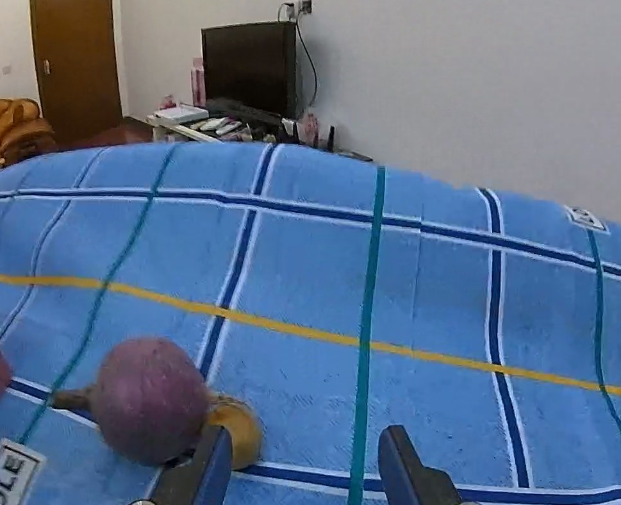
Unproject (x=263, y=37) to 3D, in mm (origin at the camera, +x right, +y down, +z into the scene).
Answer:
(-194, -963, 1547)

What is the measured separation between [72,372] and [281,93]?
1615mm

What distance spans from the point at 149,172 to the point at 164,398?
198 mm

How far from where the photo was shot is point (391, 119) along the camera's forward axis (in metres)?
1.372

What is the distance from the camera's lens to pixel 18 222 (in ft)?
0.857

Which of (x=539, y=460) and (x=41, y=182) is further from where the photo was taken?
(x=41, y=182)

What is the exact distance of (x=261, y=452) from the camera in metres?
0.146

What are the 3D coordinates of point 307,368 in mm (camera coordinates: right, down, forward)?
(-1, 55, 183)

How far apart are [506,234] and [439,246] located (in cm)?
4.5

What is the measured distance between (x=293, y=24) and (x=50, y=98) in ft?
10.445

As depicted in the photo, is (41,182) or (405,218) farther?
(41,182)

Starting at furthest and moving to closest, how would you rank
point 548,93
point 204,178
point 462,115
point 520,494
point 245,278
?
point 462,115 > point 548,93 > point 204,178 > point 245,278 > point 520,494

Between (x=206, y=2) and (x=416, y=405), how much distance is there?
2587 mm

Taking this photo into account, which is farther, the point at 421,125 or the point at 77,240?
the point at 421,125

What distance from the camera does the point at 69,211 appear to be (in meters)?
0.260

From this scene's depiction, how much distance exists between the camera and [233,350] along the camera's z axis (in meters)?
0.188

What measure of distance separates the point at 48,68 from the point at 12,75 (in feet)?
1.286

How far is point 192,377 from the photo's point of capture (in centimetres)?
13.9

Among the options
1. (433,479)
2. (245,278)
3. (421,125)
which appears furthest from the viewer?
(421,125)

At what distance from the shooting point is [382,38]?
1.267m

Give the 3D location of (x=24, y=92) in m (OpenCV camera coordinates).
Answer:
(-2.820, -1.818, 2.997)

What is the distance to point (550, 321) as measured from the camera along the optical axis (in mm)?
203

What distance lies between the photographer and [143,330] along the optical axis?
0.641 ft
